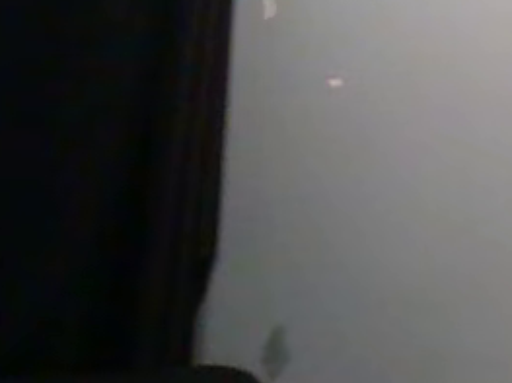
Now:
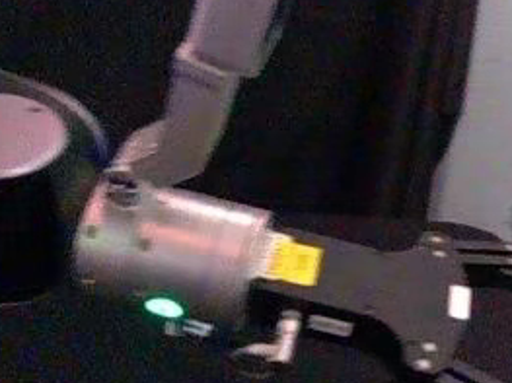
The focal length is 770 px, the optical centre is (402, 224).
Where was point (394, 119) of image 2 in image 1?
[151, 269]
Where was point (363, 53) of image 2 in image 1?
[117, 210]
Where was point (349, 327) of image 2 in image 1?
out of view
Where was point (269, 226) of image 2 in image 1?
out of view
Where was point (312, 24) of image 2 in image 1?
[64, 187]
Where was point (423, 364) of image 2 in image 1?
out of view
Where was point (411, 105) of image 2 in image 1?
[168, 255]
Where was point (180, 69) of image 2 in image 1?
out of view
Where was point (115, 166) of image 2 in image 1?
out of view
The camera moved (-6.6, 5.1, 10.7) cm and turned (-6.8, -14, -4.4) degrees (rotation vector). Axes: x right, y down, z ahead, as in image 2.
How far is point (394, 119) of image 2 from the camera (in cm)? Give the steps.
Same point in image 1: (151, 269)
Lens distortion: small
Corrected for the turn = (151, 269) rotated by (6.8, 14, 4.4) degrees = (348, 166)
Disparity in y = 166 - 119 = 47 px
Pixels from centre = 166 - 224 = -58 px
Depth = (focal length × move down - pixels from centre × move ahead) / disparity = (770 × 5.1 - (-58) × 10.7) / 47 = (3927 - (-620.6)) / 47 = 4547.6 / 47 = 96.8 cm
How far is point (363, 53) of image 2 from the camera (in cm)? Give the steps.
Same point in image 1: (117, 210)
Lens distortion: small
Corrected for the turn = (117, 210) rotated by (6.8, 14, 4.4) degrees = (320, 107)
Disparity in y = 107 - 53 = 54 px
Pixels from centre = 107 - 224 = -117 px
Depth = (focal length × move down - pixels from centre × move ahead) / disparity = (770 × 5.1 - (-117) × 10.7) / 54 = (3927 - (-1251.9)) / 54 = 5178.9 / 54 = 95.9 cm
